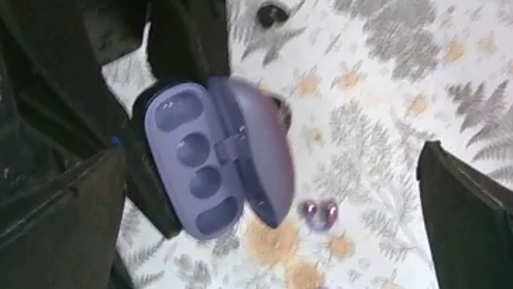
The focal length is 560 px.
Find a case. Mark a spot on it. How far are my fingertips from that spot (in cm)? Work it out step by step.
Where the fingertips would meet: at (273, 160), depth ≈ 14.9 cm
Case: at (216, 140), depth ≈ 20.7 cm
Forward = object depth − fingertip depth = 20.7 − 14.9 = 5.8 cm
Right of the fingertips ≈ -2.2 cm
Down from the fingertips ≈ 0.0 cm
Total distance = √(forward² + right² + down²) = √(5.8² + (-2.2)² + 0.0²) = 6.2 cm
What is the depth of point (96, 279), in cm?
12.3
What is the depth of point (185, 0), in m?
0.19
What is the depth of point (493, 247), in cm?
9.8
